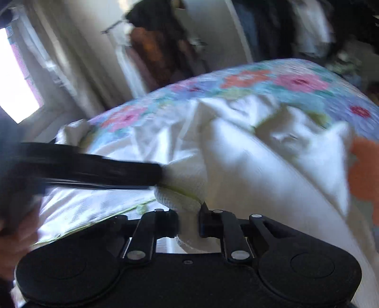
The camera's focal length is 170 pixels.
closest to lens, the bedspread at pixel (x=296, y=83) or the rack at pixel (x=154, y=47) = bedspread
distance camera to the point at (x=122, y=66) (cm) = 93.8
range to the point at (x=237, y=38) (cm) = 94.3
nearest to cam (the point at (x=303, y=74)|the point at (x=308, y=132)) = point at (x=308, y=132)
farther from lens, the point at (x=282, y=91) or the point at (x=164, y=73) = point at (x=164, y=73)
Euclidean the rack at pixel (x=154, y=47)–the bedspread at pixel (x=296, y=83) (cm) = 86.1
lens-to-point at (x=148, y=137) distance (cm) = 38.2
